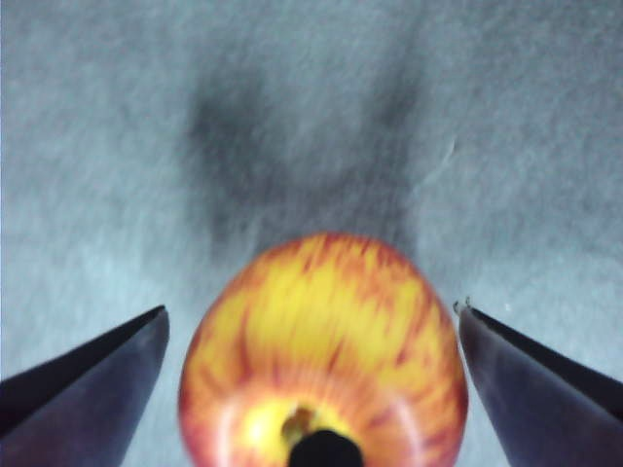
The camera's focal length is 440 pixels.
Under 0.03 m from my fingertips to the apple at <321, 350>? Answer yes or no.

No.

